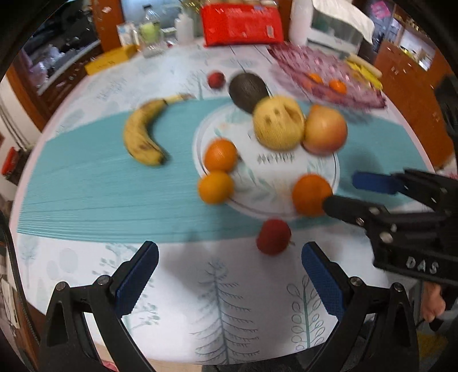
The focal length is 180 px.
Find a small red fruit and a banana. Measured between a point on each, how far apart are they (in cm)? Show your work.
Small red fruit: at (274, 237), depth ≈ 14.3 cm
Banana: at (140, 146), depth ≈ 18.4 cm
Gap across the image ≈ 16.9 cm
Depth gap = 18.4 - 14.3 = 4.1 cm
Distance = sqrt(gap across the image^2 + depth gap^2) = sqrt(16.9^2 + 4.1^2) = 17.4 cm
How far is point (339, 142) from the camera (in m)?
0.17
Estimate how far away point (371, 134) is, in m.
0.26
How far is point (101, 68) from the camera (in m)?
0.38
